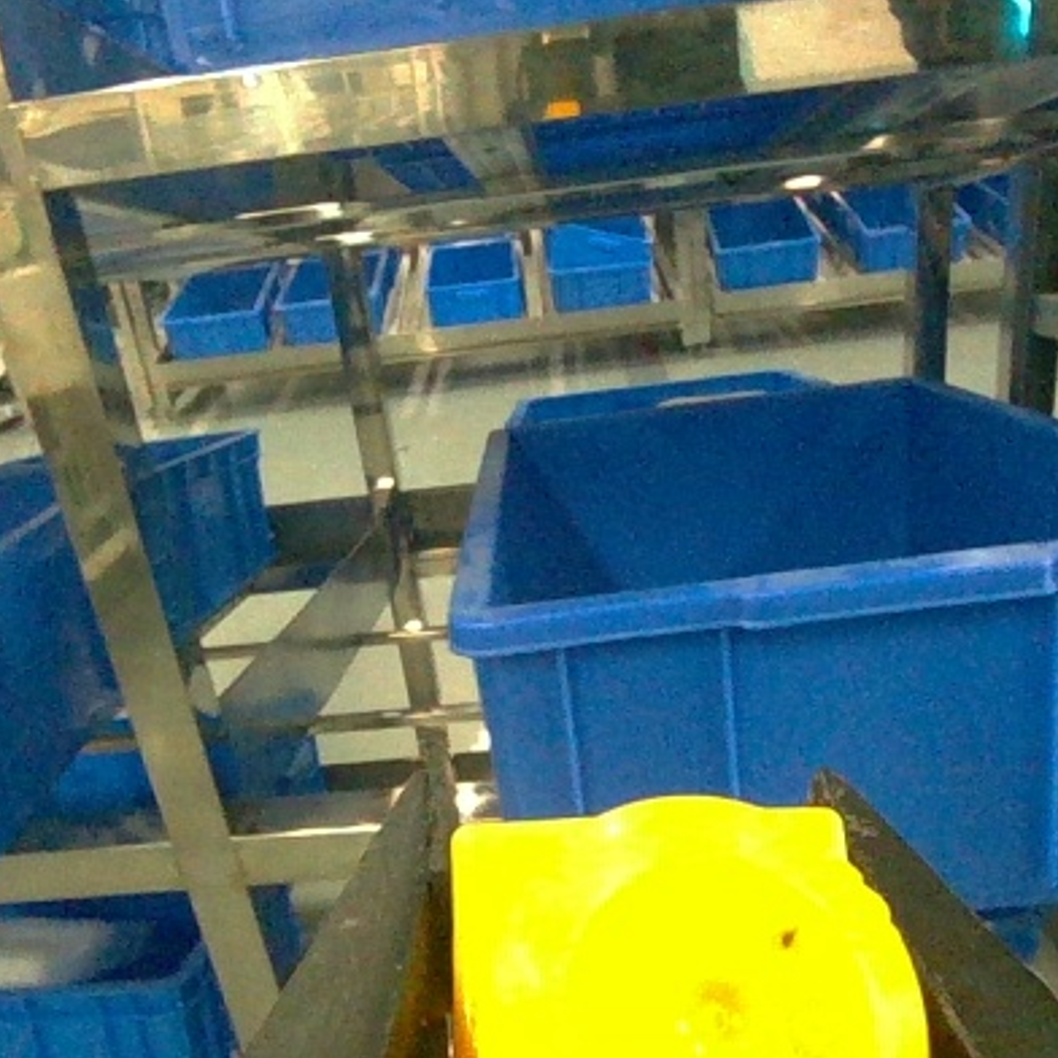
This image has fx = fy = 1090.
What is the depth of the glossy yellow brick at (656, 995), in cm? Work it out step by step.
Physical size ≈ 3.0 cm
Edge pixels: (454, 995), (921, 995)
Size in the image = 921 - 454 = 467 px
Depth = focal length · physical size / size in the image = 1090 · 3.0 / 467 = 7.0 cm
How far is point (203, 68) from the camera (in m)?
0.517
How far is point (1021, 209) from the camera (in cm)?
111.6
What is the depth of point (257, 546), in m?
1.283
